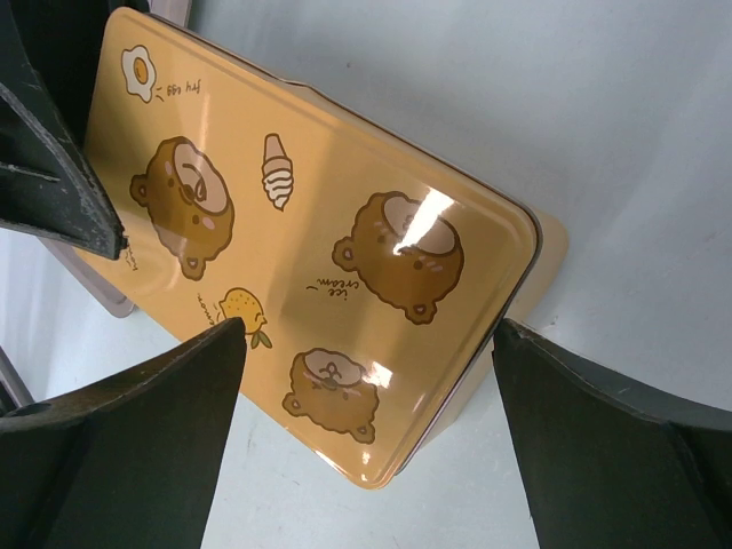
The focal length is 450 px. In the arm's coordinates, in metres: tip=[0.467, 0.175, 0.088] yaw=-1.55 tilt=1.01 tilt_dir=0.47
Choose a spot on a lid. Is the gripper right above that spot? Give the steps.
Lid: pixel (370, 265)
Spot straight below the gripper: (367, 328)
Error right in the image ≈ 0.006 m
Error up in the image ≈ 0.021 m
Image right, in the arm's axes = (cos(yaw), sin(yaw)) = (cos(-1.55), sin(-1.55)) = (0.021, -1.000)
Image up, in the arm's axes = (-sin(yaw), cos(yaw)) = (1.000, 0.021)
Move = error right × image right + error up × image up = 0.006 × (0.021, -1.000) + 0.021 × (1.000, 0.021) = (0.021, -0.006) m
New position = tip + move = (0.467, 0.175) + (0.021, -0.006) = (0.488, 0.169) m
Length of the move = √(0.021² + (-0.006)²) = 0.022 m
Lined up (within 0.02 m)? 0.022 ≥ 0.02, so no
